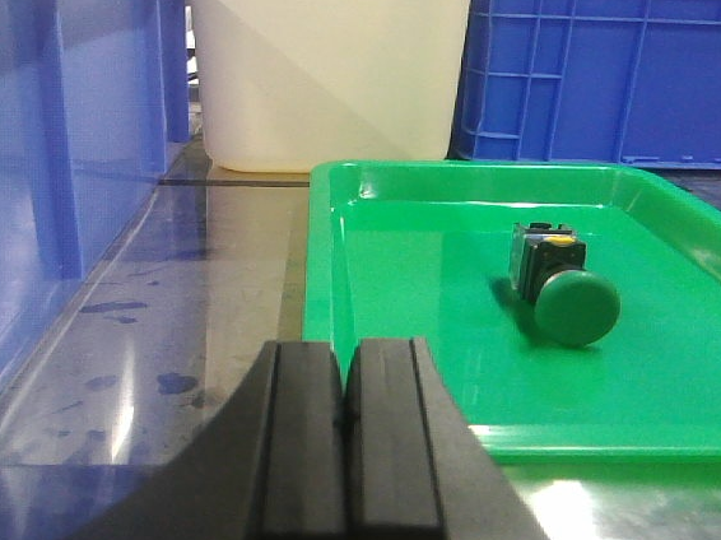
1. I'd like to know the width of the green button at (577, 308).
3.7 cm
